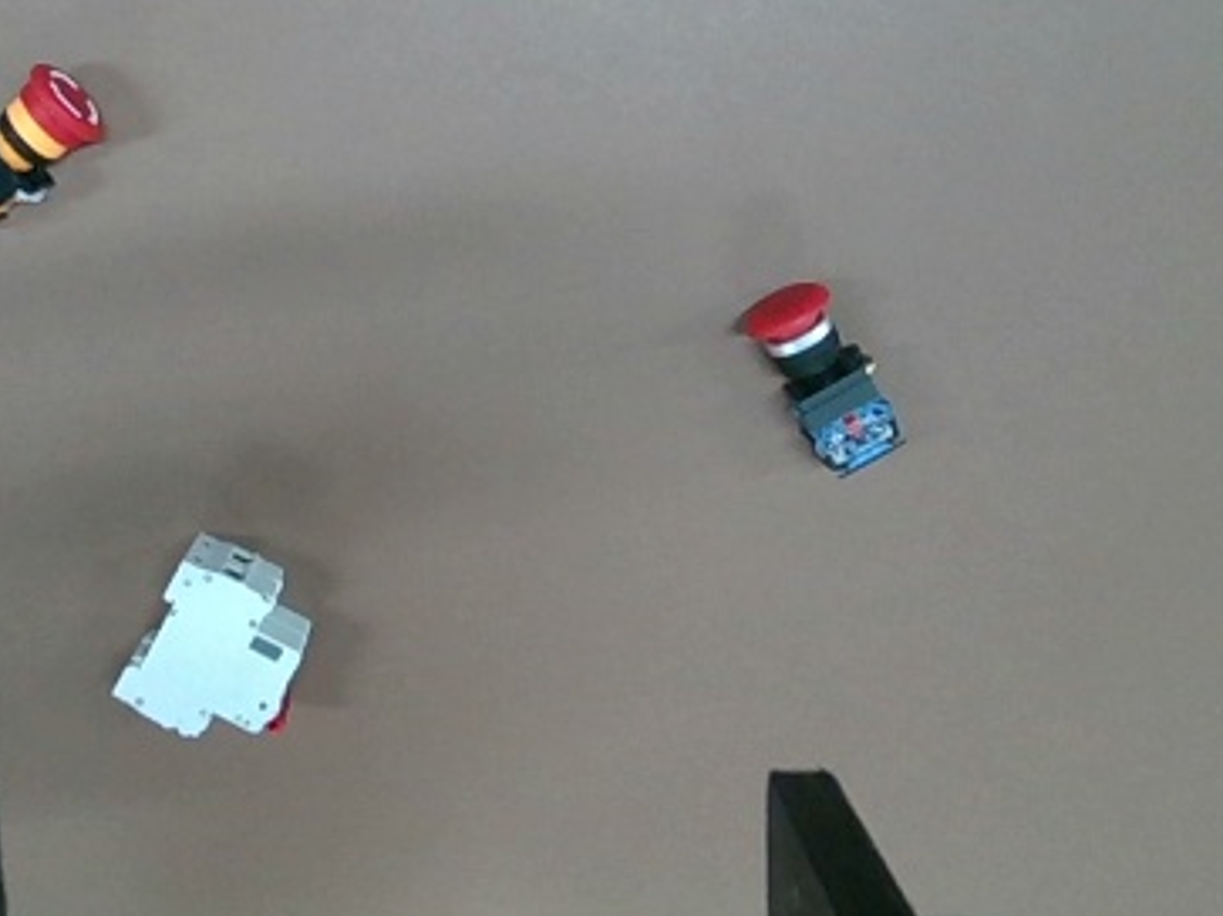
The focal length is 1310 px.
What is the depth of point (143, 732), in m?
0.616
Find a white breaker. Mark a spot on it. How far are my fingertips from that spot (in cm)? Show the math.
Where the fingertips would meet: pixel (383, 799), depth ≈ 16.4 cm
White breaker: pixel (227, 655), depth ≈ 56.7 cm
Forward = object depth − fingertip depth = 56.7 − 16.4 = 40.3 cm
Right of the fingertips ≈ -9.4 cm
Down from the fingertips ≈ 8.4 cm
Straight-line distance = √(forward² + right² + down²) = √(40.3² + (-9.4)² + 8.4²) = 42.2 cm
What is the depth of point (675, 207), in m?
0.559
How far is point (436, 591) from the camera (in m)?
0.598
